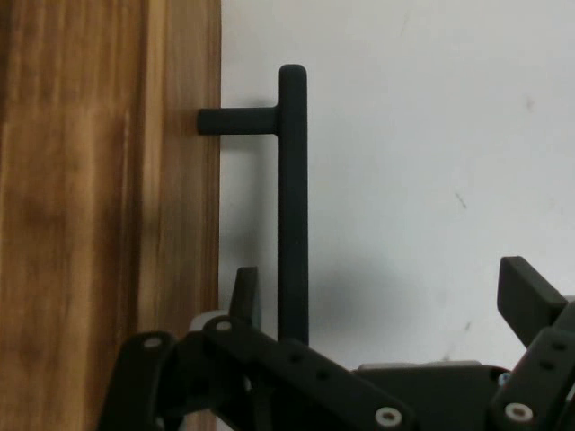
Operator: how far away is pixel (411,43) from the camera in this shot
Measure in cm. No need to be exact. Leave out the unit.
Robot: 32
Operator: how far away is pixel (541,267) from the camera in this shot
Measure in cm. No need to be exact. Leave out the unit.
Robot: 30
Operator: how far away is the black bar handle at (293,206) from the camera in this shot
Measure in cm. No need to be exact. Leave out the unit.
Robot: 27
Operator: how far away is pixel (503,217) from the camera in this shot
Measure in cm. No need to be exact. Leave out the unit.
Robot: 30
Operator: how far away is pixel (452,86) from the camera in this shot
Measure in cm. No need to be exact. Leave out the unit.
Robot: 32
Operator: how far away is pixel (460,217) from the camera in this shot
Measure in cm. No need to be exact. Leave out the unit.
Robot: 31
